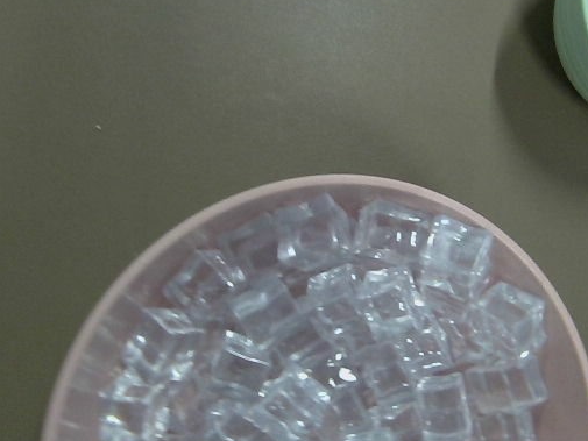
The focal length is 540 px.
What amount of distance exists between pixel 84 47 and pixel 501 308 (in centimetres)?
22.8

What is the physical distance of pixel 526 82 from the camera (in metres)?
0.308

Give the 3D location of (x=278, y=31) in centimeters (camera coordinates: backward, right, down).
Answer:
(-28.4, -0.8, -10.0)

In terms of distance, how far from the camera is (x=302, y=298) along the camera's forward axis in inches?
8.81

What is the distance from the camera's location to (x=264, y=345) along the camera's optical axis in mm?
223

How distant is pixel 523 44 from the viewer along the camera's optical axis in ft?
1.012

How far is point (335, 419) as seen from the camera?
0.233 meters

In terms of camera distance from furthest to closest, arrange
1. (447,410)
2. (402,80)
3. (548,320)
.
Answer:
(402,80), (447,410), (548,320)

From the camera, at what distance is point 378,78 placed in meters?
0.293

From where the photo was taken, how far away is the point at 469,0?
303 millimetres

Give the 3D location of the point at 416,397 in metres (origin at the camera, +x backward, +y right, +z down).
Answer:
(-0.234, 0.053, 0.077)

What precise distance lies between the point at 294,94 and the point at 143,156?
0.083m

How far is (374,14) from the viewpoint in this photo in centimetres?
29.3

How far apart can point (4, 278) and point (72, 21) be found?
128 millimetres

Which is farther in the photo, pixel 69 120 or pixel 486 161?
pixel 486 161

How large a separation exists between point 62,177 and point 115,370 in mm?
104

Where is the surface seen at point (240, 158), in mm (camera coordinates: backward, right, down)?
(-279, -28, -32)

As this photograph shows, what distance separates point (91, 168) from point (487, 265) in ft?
0.621

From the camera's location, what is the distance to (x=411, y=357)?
232 mm

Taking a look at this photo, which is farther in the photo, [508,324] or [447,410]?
[447,410]

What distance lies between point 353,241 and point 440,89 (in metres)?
0.131

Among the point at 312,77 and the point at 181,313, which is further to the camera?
the point at 312,77

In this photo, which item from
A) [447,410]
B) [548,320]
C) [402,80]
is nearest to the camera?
[548,320]
